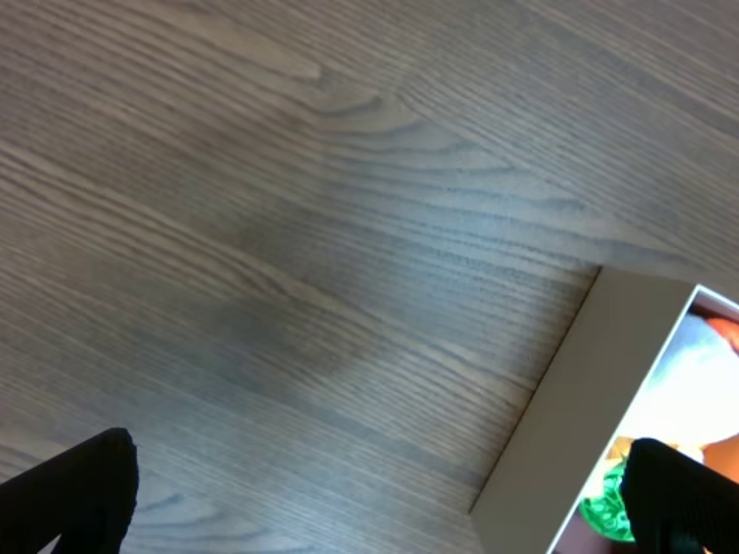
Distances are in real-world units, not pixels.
point column 225, row 396 ↔ point column 502, row 482 distance - 18.4 centimeters
point column 502, row 482 depth (from camera) - 31.3 centimeters
point column 387, row 510 camera distance - 33.2 centimeters
depth at point column 736, row 111 - 31.4 centimeters
point column 736, row 111 / point column 387, row 510 distance - 34.7 centimeters
range to point column 191, row 160 - 30.4 centimeters
point column 19, row 394 distance to camera - 31.4 centimeters
